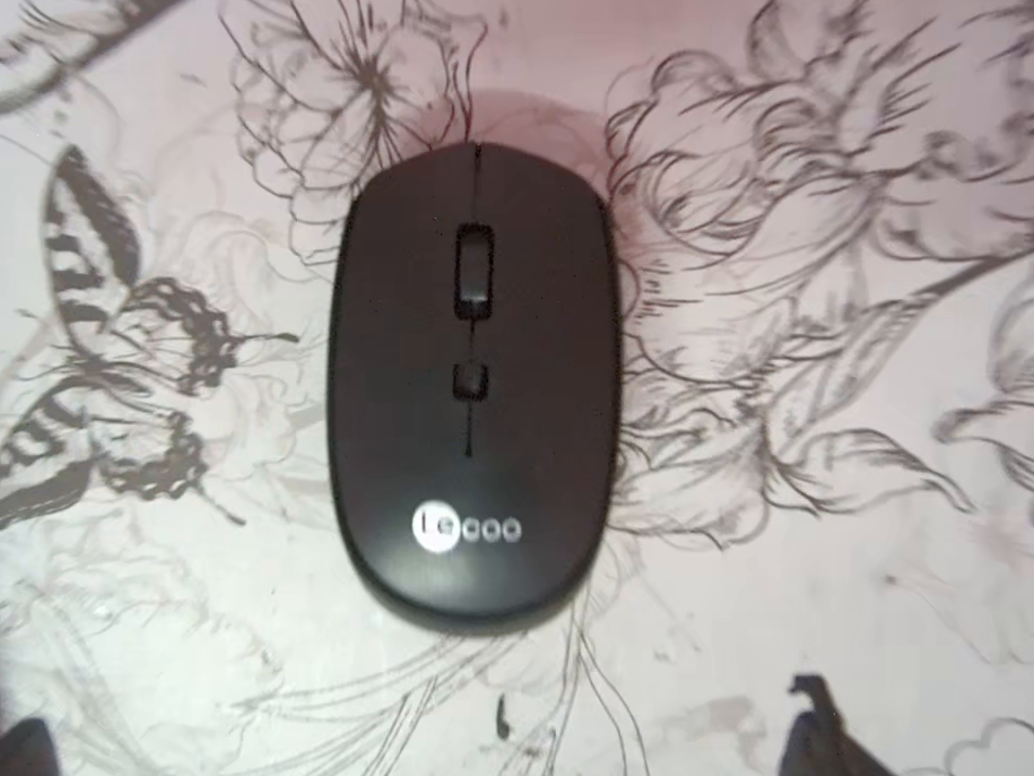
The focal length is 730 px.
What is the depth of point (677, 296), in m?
0.156
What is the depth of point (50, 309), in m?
0.171
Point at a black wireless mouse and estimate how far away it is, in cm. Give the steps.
Pixel: (474, 357)
Edges: (327, 388), (619, 388)
Apparent size = 619 - 327 = 292 px
Real size ≈ 5.6 cm
Distance from the camera = focal length × real size / apparent size = 730 × 5.6 / 292 = 14.0 cm
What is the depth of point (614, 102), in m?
0.150
